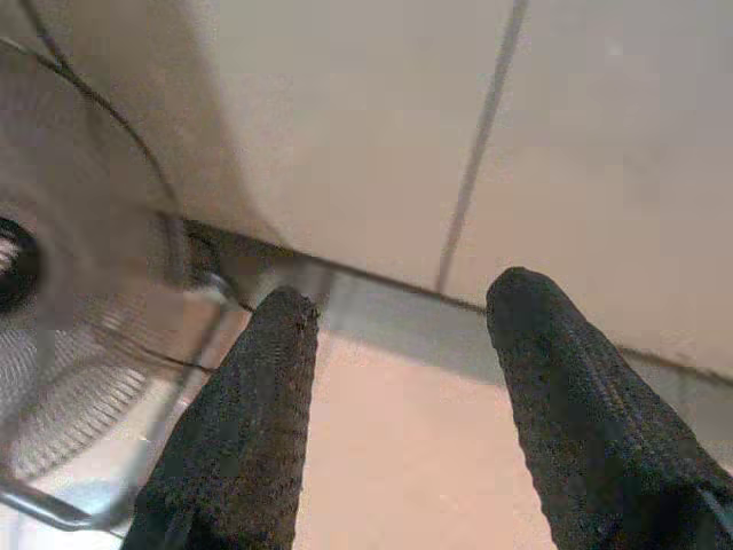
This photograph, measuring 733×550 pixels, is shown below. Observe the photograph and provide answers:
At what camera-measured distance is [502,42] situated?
349 mm

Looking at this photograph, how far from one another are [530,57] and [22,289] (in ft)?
1.640

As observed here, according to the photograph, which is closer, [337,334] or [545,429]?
[545,429]

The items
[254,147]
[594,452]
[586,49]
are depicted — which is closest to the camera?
[594,452]

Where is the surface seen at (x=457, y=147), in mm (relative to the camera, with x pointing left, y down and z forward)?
(-88, -133, 457)

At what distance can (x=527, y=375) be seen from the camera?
0.272ft

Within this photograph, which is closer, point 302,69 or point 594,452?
point 594,452

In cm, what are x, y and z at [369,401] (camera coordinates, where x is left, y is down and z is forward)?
(-0.1, 18.7, 72.3)

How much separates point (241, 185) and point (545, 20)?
1.472 feet

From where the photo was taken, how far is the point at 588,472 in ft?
0.207

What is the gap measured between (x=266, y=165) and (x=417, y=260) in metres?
0.249

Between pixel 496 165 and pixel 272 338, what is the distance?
1.399 ft

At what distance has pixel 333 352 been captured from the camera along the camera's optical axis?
763 mm

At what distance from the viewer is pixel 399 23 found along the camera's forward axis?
1.192 feet

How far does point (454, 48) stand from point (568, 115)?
110 mm

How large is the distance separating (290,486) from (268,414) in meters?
0.017

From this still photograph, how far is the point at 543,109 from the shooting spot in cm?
38.5

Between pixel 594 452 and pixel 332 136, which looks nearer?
pixel 594 452

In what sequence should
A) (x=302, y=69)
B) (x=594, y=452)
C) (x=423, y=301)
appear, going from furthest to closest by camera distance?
(x=423, y=301), (x=302, y=69), (x=594, y=452)

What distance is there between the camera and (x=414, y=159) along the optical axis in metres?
0.494

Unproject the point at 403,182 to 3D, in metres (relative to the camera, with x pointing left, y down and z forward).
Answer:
(-0.041, -0.114, 0.533)

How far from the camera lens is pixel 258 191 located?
0.652 metres

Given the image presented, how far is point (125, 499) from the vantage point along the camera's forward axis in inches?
24.26
